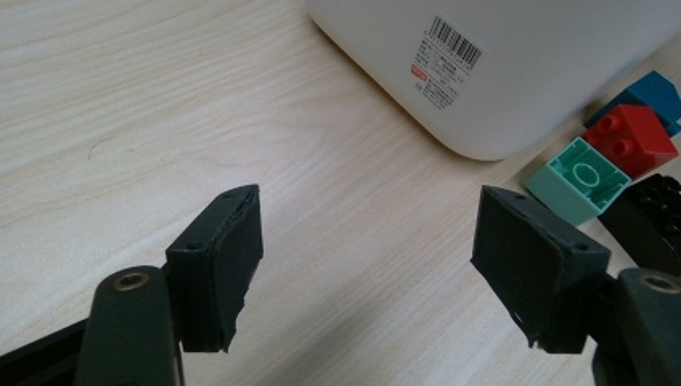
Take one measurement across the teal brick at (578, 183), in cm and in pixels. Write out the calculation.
Real size: about 3.2 cm
Edges: (555, 160), (605, 210)
Size in pixels = sqrt((605 - 555)^2 + (210 - 160)^2) = 71 px
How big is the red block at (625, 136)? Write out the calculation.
Real size: about 3.5 cm
Edges: (610, 111), (647, 172)
Size in pixels = sqrt((647 - 610)^2 + (172 - 111)^2) = 71 px
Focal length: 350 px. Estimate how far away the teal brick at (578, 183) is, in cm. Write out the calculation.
Distance from the camera = focal length * real size / size in pixels = 350 * 3.2 / 71 = 15.8 cm
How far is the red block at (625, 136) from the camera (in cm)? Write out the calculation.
Distance from the camera = focal length * real size / size in pixels = 350 * 3.5 / 71 = 17.3 cm
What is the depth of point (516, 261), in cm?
8.2
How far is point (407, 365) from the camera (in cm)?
13.4
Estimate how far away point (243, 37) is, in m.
0.209
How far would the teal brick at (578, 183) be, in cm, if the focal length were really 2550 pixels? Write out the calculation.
Distance from the camera = focal length * real size / size in pixels = 2550 * 3.2 / 71 = 114.9 cm
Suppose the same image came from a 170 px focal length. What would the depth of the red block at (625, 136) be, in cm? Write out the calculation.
Distance from the camera = focal length * real size / size in pixels = 170 * 3.5 / 71 = 8.4 cm
